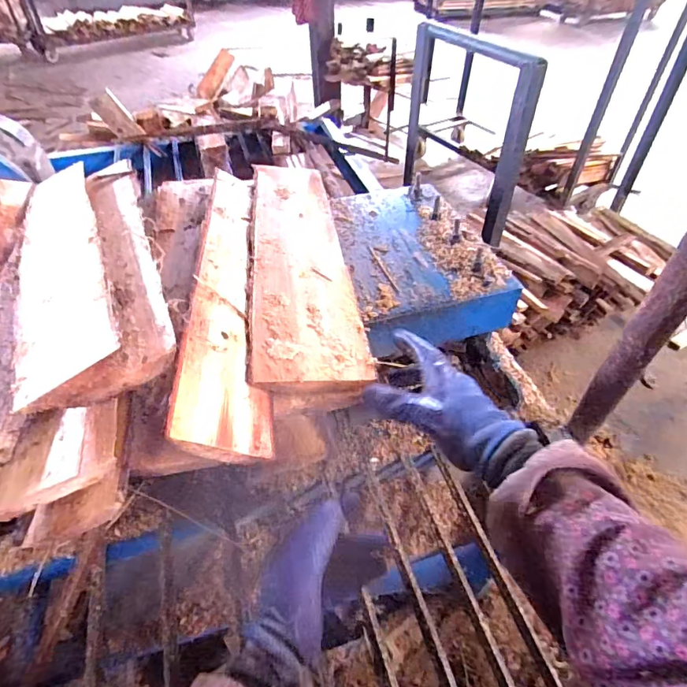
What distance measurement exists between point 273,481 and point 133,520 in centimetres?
17.1

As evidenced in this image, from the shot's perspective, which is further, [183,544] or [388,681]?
[183,544]

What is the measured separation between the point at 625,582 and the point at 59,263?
23.87 inches

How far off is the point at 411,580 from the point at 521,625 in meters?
0.122

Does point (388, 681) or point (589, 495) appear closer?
point (589, 495)

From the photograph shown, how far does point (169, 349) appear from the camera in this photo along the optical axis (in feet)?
1.338

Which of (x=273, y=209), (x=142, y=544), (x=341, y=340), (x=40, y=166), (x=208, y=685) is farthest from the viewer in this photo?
(x=40, y=166)

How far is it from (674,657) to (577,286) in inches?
60.17

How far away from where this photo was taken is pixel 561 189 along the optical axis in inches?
97.22

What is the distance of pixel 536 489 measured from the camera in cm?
35.4

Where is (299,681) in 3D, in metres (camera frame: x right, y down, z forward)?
(-0.034, 0.261, 0.354)

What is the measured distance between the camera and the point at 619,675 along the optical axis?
11.66 inches

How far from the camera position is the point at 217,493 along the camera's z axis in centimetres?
57.7

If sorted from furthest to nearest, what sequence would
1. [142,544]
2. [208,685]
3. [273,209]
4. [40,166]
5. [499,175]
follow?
[499,175] → [40,166] → [273,209] → [142,544] → [208,685]

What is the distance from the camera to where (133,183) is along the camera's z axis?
2.176 feet

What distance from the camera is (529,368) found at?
1978 millimetres

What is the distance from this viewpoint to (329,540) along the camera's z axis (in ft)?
1.313

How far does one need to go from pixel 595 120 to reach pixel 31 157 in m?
2.476

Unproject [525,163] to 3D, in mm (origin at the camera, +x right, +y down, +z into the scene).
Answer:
(1016, -1003, 2553)

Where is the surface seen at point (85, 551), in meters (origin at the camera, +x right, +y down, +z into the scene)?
(-0.297, 0.239, 0.527)

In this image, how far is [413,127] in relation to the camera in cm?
141.4

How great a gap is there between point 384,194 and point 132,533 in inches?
26.01

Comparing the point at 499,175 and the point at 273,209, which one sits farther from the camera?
the point at 499,175
